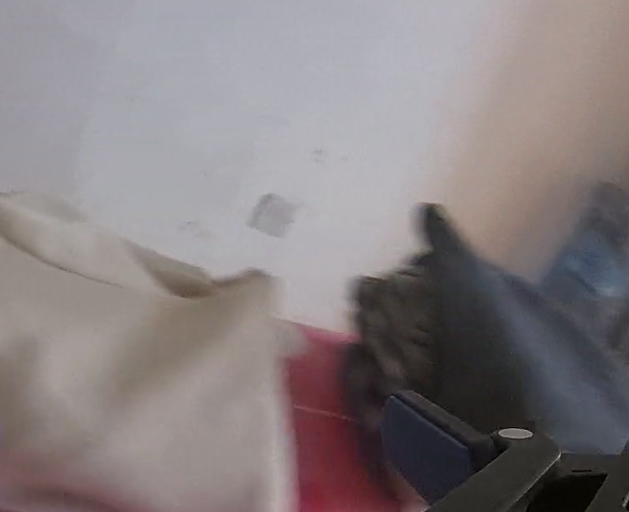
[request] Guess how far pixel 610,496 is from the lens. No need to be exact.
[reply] about 8 cm
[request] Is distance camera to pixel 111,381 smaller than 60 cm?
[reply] yes
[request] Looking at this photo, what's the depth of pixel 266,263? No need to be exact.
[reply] about 143 cm
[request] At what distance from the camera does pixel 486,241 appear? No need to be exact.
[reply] about 149 cm
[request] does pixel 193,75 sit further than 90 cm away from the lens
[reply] yes
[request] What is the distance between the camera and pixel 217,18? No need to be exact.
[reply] about 112 cm
